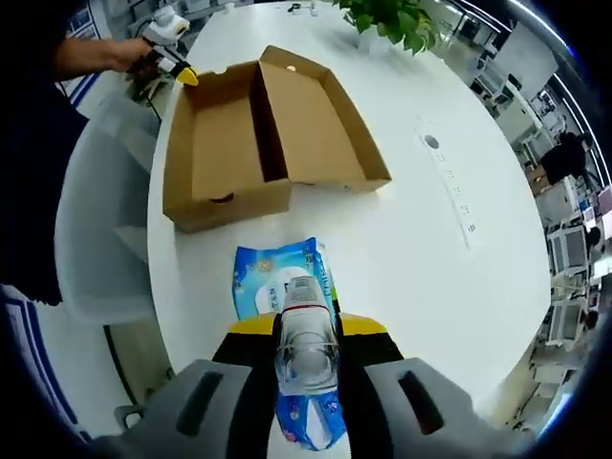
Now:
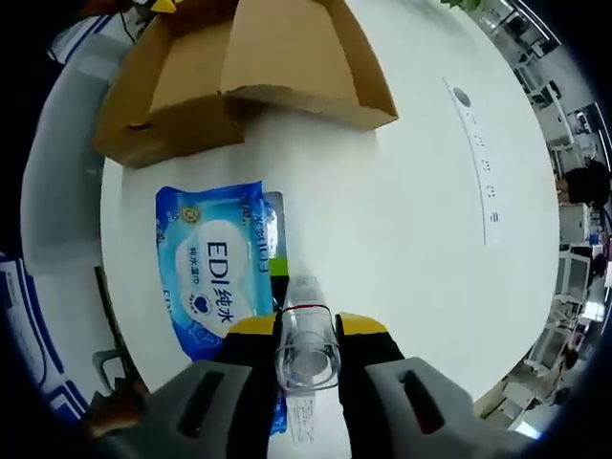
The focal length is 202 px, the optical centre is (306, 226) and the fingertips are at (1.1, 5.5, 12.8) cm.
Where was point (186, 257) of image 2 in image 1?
[266, 296]
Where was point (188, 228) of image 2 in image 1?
[265, 275]
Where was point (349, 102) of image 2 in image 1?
[360, 179]
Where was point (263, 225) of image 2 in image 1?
[323, 265]
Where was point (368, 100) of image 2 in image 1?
[371, 174]
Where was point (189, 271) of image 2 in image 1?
[270, 306]
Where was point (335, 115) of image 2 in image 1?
[350, 186]
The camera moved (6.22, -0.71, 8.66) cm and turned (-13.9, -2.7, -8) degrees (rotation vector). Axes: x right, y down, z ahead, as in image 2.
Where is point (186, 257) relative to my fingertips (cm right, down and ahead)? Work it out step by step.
In image 1: (266, 296)
Lens distortion: too large to triangulate
Depth by eye ≈ 15.4 cm
Right of the camera ≈ -10.6 cm
Down from the camera ≈ 2.8 cm
From the fingertips = (right, down, depth) − fingertips = (-10.6, 2.8, 15.4) − (1.1, 5.5, 12.8) = (-11.7, -2.7, 2.6) cm
Between the fingers? no
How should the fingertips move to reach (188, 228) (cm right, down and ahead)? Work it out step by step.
In image 1: (265, 275)
Lens distortion: too large to triangulate
Depth by eye ≈ 15.5 cm
Right of the camera ≈ -10.3 cm
Down from the camera ≈ 0.2 cm
From the fingertips = (right, down, depth) − fingertips = (-10.3, 0.2, 15.5) − (1.1, 5.5, 12.8) = (-11.4, -5.3, 2.7) cm
Between the fingers? no
